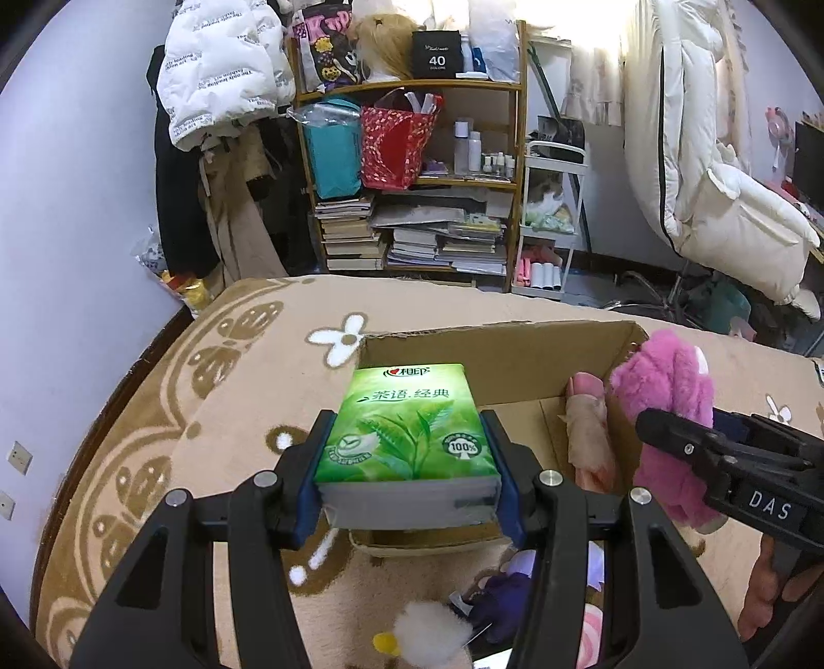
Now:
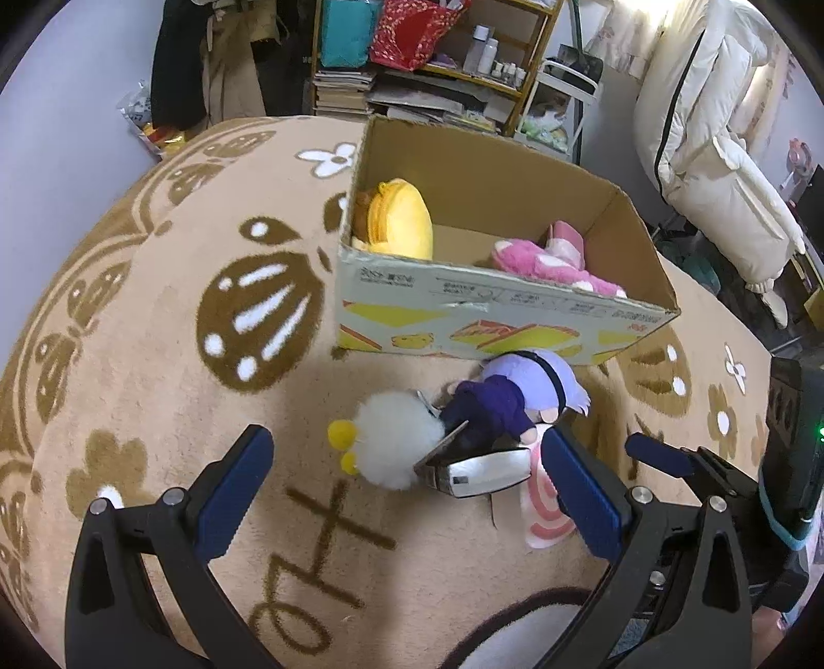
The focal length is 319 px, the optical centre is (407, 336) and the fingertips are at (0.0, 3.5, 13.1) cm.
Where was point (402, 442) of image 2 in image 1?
[435, 645]
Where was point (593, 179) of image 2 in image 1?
[604, 326]
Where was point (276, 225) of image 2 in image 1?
[299, 434]
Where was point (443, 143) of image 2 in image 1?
[441, 344]
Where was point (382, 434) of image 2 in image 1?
[417, 642]
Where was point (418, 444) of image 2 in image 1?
[447, 650]
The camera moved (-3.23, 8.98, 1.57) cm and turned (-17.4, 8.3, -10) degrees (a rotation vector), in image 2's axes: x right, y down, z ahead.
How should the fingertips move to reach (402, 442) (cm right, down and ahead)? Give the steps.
Same point in image 1: (435, 645)
Lens distortion: too large to triangulate
Estimated depth ≈ 16.2 cm
Right of the camera ≈ -0.3 cm
Down from the camera ≈ 5.6 cm
Offset = (right, down, depth) - fingertips = (-0.3, 5.6, 16.2) - (0.0, 3.5, 13.1) = (-0.3, 2.1, 3.1) cm
Is that point where the fingertips would close? no
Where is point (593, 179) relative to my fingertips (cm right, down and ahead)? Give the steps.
Same point in image 1: (604, 326)
Lens distortion: too large to triangulate
Estimated depth ≈ 23.2 cm
Right of the camera ≈ 17.2 cm
Down from the camera ≈ -14.5 cm
Offset = (right, down, depth) - fingertips = (17.2, -14.5, 23.2) - (0.0, 3.5, 13.1) = (17.2, -18.0, 10.1) cm
Is that point where the fingertips would close? no
